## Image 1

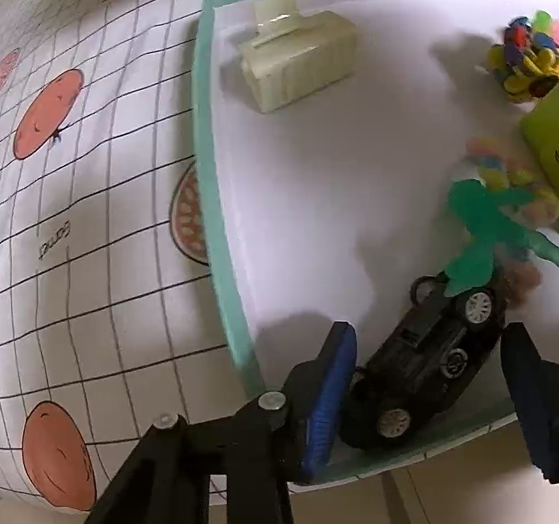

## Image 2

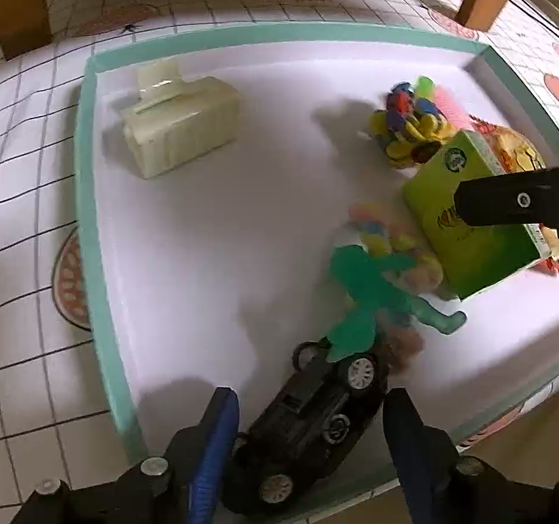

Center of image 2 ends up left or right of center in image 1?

right

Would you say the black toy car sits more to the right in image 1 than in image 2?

yes

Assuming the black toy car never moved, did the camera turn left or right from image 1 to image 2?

right

